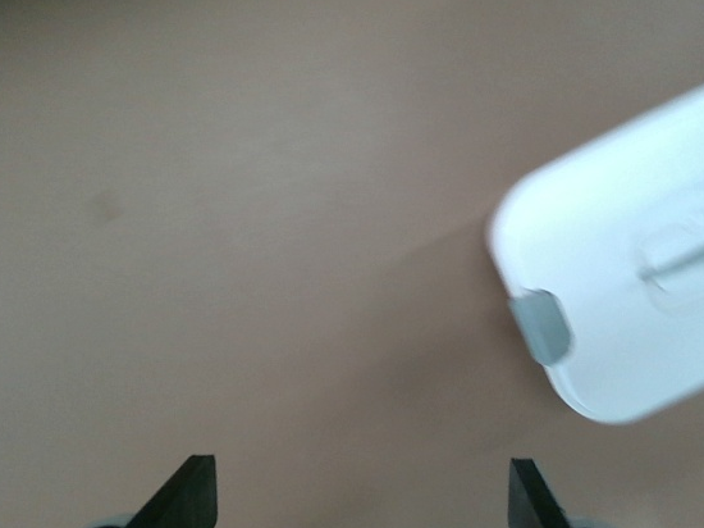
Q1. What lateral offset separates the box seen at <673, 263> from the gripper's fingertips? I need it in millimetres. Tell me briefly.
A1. 252 mm to the right, approximately.

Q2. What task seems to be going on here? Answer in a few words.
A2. Possibly reaching for a white container.

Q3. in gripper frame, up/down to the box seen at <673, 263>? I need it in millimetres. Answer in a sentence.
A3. Nudge it 54 mm up.

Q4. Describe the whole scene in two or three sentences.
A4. The camera looks down on a plain, brownish surface that is mostly empty, with a soft shadow across it. On the right is a white plastic object with rounded corners and a grey tab on its edge, looking like a lidded container and running out of the frame. Two dark gripper tips poke in at the bottom, and nothing is held between them.

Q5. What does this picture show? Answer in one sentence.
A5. A white, rounded-corner plastic object with a grey clip-like tab sits on a plain brownish surface, partly cut off by the right edge, with two dark gripper fingers at the bottom.

